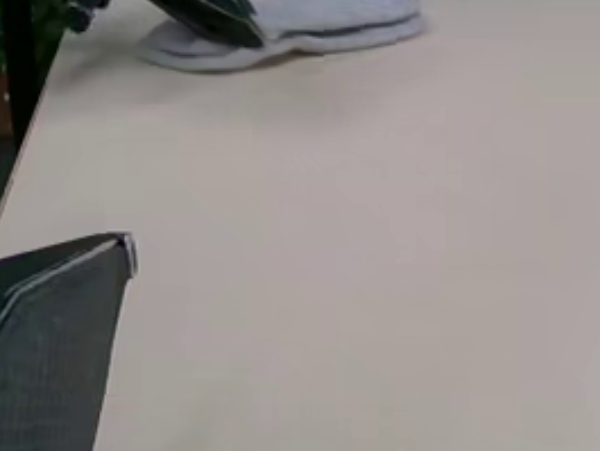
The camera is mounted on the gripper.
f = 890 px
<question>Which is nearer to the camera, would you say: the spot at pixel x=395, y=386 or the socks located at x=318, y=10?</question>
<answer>the spot at pixel x=395, y=386</answer>
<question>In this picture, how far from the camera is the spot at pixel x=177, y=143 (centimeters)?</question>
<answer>37.2 cm</answer>
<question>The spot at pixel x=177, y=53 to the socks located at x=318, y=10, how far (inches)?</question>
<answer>4.1 in</answer>
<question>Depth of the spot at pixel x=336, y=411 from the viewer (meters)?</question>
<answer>0.231 m</answer>
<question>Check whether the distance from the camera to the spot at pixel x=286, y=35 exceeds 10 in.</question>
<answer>yep</answer>
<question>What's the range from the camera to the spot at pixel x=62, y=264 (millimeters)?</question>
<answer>87 mm</answer>
